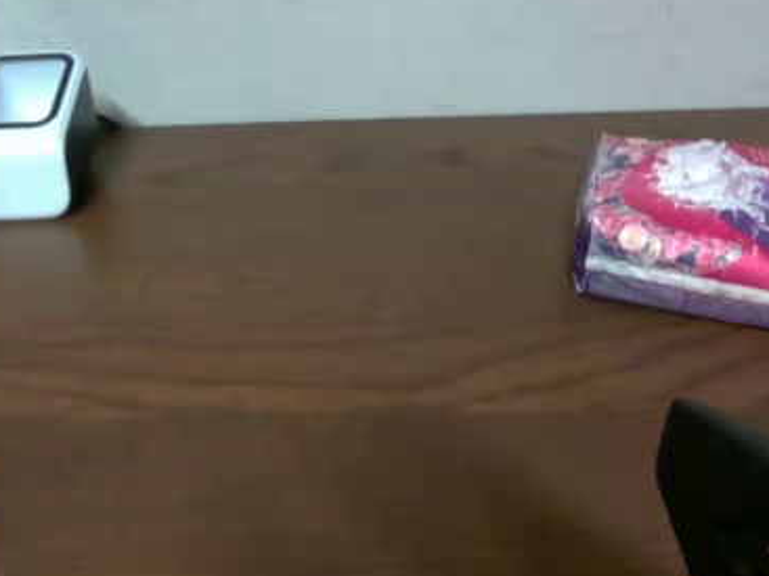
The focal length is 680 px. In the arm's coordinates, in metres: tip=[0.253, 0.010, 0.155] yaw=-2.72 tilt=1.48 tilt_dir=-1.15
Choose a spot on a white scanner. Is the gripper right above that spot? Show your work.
White scanner: at (17, 137)
Spot straight below the gripper: below the picture
Error right in the picture ≈ -0.192 m
Error up in the picture ≈ 0.354 m
Picture right, in the arm's axes = (cos(yaw), sin(yaw)) = (cos(-2.72), sin(-2.72)) = (-0.912, -0.409)
Picture up, in the arm's axes = (-sin(yaw), cos(yaw)) = (0.409, -0.912)
Move = error right × picture right + error up × picture up = -0.192 × (-0.912, -0.409) + 0.354 × (0.409, -0.912) = (0.320, -0.244) m
Goal = tip + move = (0.253, 0.010) + (0.320, -0.244) = (0.573, -0.234) m
Distance to move = √(0.320² + (-0.244)²) = 0.402 m
Lined up (within 0.02 m)? 0.402 ≥ 0.02, so no
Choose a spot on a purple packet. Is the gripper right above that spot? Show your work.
Purple packet: at (715, 235)
Spot straight below the gripper: below the picture
Error right in the picture ≈ 0.201 m
Error up in the picture ≈ 0.226 m
Picture right, in the arm's axes = (cos(yaw), sin(yaw)) = (cos(-2.72), sin(-2.72)) = (-0.912, -0.409)
Picture up, in the arm's axes = (-sin(yaw), cos(yaw)) = (0.409, -0.912)
Move = error right × picture right + error up × picture up = 0.201 × (-0.912, -0.409) + 0.226 × (0.409, -0.912) = (-0.091, -0.288) m
Goal = tip + move = (0.253, 0.010) + (-0.091, -0.288) = (0.162, -0.278) m
Distance to move = √((-0.091)² + (-0.288)²) = 0.302 m
Lined up (within 0.02 m)? 0.302 ≥ 0.02, so no
